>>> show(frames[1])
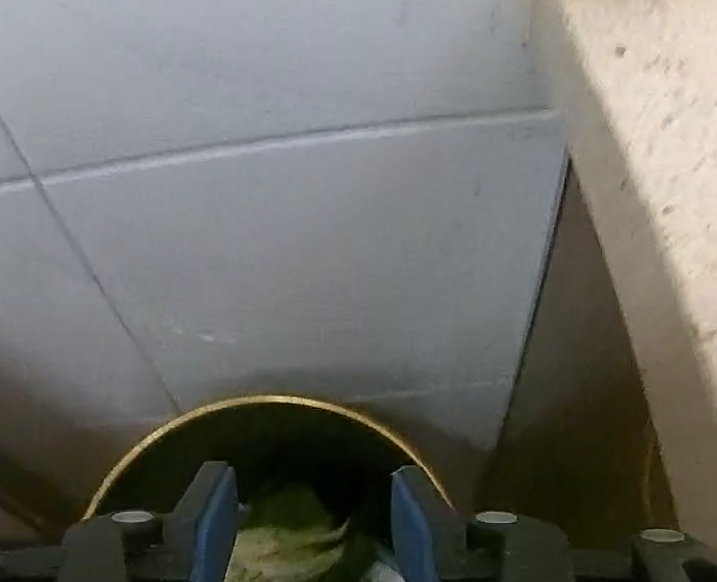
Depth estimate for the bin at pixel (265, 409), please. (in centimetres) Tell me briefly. Roughly 44 cm.
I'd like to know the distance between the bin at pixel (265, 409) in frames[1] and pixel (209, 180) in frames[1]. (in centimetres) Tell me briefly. Estimated: 18 cm.
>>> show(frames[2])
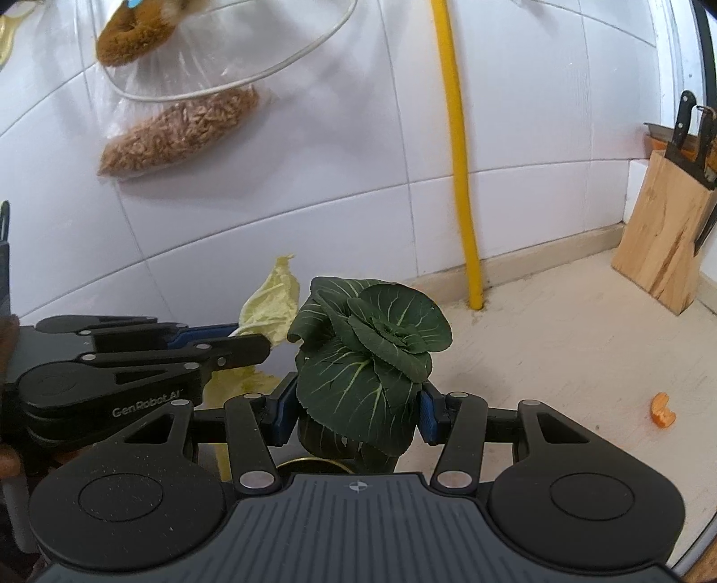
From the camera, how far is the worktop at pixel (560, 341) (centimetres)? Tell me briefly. 34 cm from the camera.
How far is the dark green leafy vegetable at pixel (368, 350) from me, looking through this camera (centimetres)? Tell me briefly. Maybe 11 cm.
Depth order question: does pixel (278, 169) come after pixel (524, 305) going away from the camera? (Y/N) N
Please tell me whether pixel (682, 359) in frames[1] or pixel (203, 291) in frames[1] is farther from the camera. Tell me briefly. Pixel (203, 291) in frames[1] is the farther one.
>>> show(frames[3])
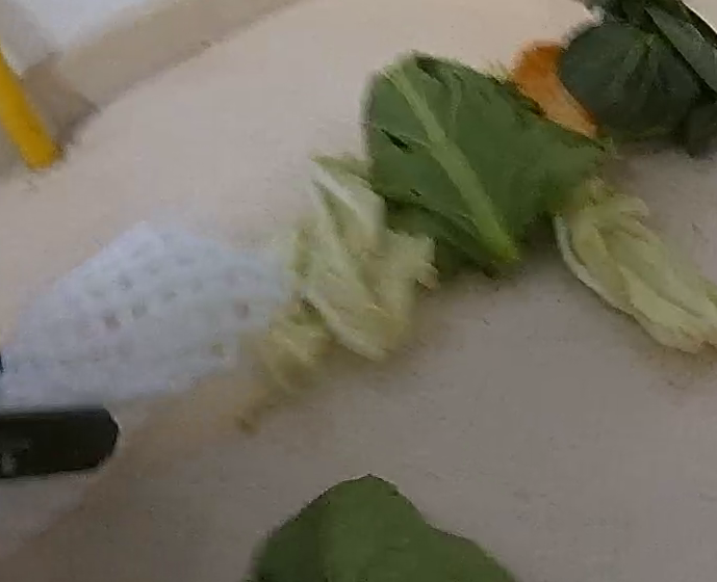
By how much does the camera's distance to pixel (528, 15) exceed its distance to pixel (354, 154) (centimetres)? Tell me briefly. 6 cm behind.
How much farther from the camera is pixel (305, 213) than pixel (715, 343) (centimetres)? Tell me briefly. Close to 10 cm.
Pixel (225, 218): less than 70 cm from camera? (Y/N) Y
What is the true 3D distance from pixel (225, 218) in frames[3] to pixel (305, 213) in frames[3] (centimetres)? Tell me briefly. I'd say 4 cm.
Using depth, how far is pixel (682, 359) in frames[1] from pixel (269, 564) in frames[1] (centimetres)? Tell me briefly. It comes to 40 cm.
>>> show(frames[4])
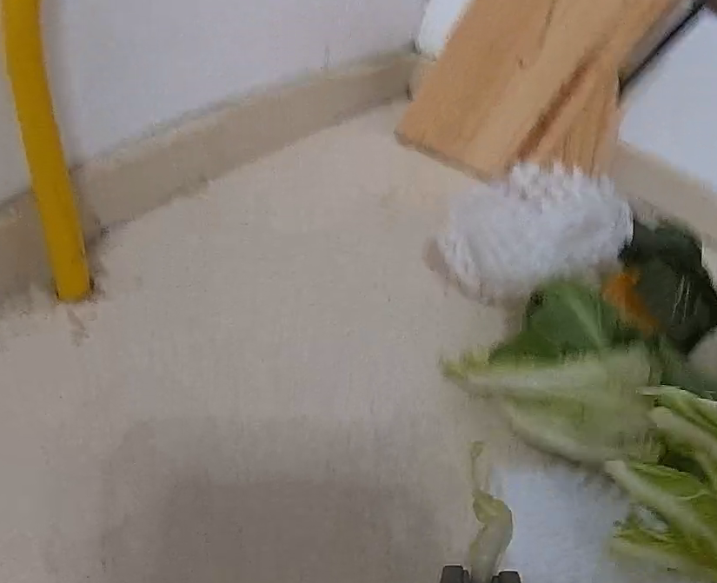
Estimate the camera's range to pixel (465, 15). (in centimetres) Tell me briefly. Maybe 41 cm.
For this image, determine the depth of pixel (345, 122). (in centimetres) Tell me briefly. It's roughly 49 cm from the lens.
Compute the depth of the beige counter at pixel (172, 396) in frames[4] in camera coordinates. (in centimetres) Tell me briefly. The beige counter at pixel (172, 396) in frames[4] sits about 26 cm away.
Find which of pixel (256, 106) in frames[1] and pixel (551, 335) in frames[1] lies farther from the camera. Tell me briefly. My answer is pixel (551, 335) in frames[1].
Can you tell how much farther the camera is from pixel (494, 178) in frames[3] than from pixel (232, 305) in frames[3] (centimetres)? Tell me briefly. Pixel (494, 178) in frames[3] sits 5 cm further back.
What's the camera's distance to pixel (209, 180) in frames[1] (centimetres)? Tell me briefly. I'd estimate 31 cm.
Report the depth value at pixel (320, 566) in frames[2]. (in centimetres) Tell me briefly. Roughly 4 cm.
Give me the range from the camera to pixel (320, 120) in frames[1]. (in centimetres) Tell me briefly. The depth is 29 cm.
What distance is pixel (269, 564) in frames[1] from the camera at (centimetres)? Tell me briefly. Somewhere near 49 cm.
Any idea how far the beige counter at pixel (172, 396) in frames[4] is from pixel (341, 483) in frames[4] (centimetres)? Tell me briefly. They're about 8 cm apart.
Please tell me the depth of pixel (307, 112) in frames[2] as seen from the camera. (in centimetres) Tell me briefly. I'd say 30 cm.
